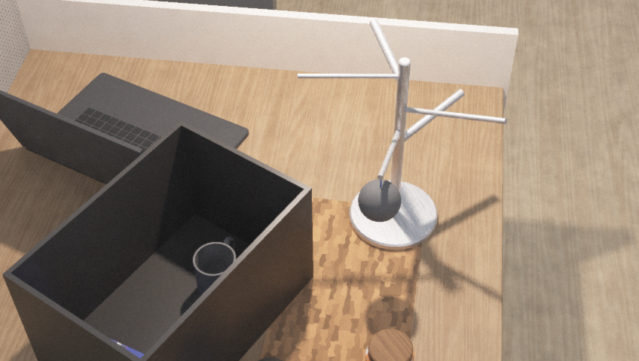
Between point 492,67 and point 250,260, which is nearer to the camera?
point 250,260

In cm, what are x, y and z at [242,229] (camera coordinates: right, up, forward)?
(-13.2, -8.3, 163.1)

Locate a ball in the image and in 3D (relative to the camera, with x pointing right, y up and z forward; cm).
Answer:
[379, 201], at (9.0, -3.1, 144.2)

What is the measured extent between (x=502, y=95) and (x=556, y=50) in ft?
4.399

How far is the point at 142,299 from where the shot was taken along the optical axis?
61.85 inches

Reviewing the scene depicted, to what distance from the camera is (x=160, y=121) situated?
6.067ft

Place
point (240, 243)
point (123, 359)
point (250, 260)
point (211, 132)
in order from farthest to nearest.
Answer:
point (211, 132), point (240, 243), point (250, 260), point (123, 359)

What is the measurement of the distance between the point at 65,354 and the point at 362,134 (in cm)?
71.9

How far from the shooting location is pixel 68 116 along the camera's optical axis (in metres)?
1.860

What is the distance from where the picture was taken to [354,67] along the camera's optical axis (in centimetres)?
194.0

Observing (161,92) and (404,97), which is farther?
(161,92)

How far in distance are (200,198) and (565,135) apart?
5.123 feet

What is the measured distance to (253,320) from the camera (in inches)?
57.96

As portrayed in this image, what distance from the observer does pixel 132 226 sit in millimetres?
1546

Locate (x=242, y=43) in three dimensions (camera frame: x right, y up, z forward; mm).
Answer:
(-156, 276, 1934)

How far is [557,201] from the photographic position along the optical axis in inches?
106.39

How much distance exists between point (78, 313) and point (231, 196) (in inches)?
12.13

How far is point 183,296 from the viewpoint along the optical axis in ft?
5.166
